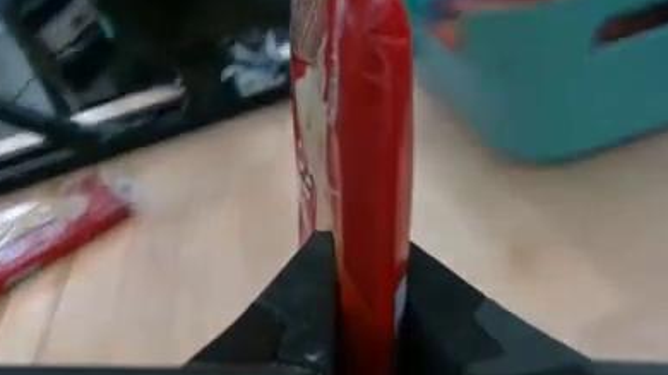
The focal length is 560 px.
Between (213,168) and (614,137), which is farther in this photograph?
(213,168)

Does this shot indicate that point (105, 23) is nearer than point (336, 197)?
No

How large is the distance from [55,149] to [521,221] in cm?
48.4

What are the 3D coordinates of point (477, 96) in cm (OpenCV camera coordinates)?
(9.4, -6.1, 37.4)

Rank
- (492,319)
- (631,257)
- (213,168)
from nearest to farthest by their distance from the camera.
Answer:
1. (492,319)
2. (631,257)
3. (213,168)

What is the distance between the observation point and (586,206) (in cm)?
33.8

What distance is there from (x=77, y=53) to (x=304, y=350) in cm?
18.7

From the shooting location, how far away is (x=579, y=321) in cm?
27.6

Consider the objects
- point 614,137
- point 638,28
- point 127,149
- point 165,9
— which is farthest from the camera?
point 127,149

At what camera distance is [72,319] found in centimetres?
37.0

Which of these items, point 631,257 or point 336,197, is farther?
point 631,257

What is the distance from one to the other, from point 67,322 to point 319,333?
359mm

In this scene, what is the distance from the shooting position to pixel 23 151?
603 mm

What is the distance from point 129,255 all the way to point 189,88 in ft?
0.726

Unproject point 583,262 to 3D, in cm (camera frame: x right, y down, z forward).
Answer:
(13.1, 3.9, 30.4)

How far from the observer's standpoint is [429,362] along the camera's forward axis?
69mm

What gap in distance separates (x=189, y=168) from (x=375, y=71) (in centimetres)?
46.3

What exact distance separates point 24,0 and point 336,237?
170 millimetres

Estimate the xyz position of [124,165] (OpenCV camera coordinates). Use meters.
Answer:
(-0.216, -0.023, 0.552)

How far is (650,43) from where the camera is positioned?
32.6 cm

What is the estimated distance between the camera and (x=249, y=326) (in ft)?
0.220

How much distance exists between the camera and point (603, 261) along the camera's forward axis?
0.301 metres

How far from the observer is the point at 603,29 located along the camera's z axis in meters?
0.323
